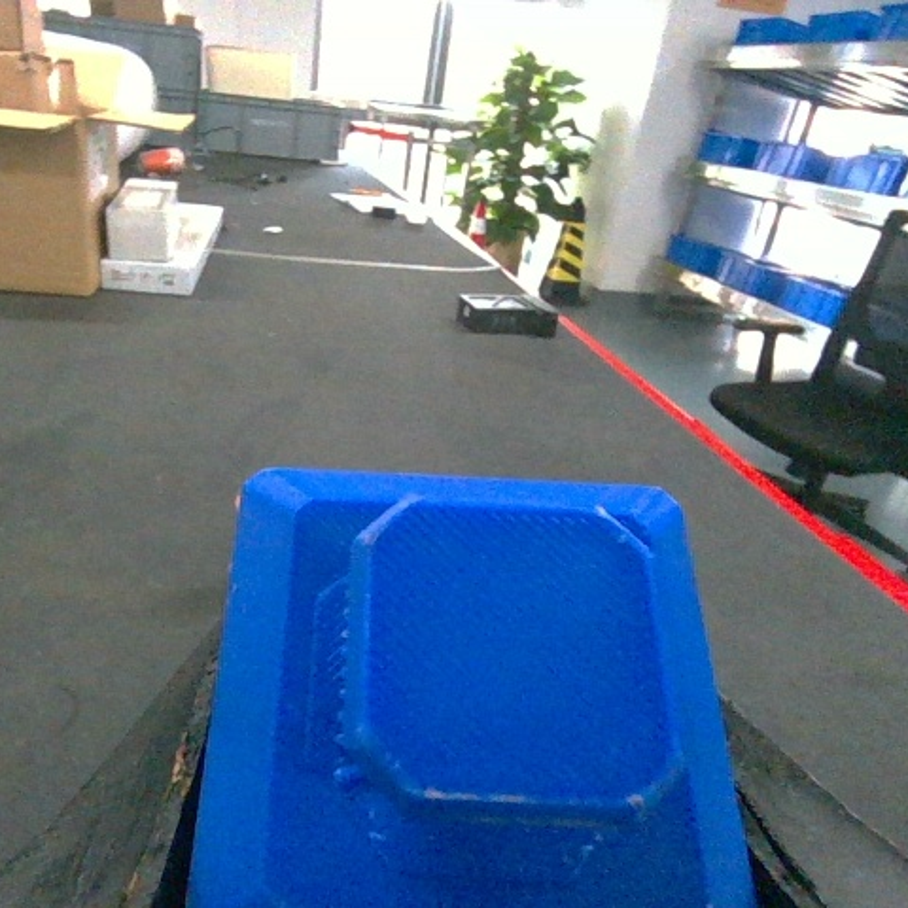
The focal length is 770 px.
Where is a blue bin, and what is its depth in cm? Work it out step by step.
Location: (468, 714)
Opposite edges: (216, 688), (714, 688)
Apparent size = 714 - 216 = 498 px
True size: about 4.4 cm
Depth = focal length * true size / apparent size = 770 * 4.4 / 498 = 6.8 cm
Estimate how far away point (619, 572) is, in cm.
7.0
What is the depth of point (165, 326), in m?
1.067
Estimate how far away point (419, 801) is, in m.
0.060
